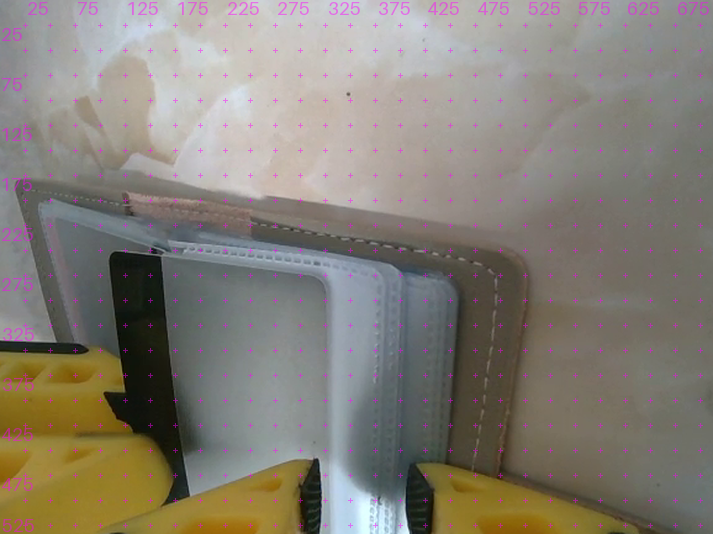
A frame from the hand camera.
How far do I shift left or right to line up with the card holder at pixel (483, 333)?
Right by 1.9 centimetres
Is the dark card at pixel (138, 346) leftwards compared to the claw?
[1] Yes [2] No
1
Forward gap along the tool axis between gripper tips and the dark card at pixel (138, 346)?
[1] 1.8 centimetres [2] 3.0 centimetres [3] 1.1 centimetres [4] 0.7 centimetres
2
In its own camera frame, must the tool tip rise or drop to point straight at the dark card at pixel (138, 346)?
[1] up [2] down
1
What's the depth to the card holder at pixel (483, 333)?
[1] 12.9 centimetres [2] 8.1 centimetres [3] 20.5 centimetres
2
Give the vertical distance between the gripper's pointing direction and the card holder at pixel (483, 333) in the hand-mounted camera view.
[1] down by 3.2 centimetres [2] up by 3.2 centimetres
2
